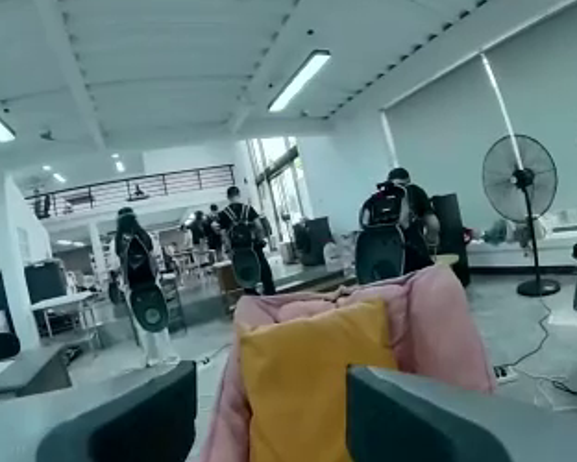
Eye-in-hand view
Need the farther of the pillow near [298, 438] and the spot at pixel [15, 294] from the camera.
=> The spot at pixel [15, 294]
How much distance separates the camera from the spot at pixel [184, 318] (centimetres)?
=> 371 cm
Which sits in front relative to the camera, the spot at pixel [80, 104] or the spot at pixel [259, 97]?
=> The spot at pixel [80, 104]
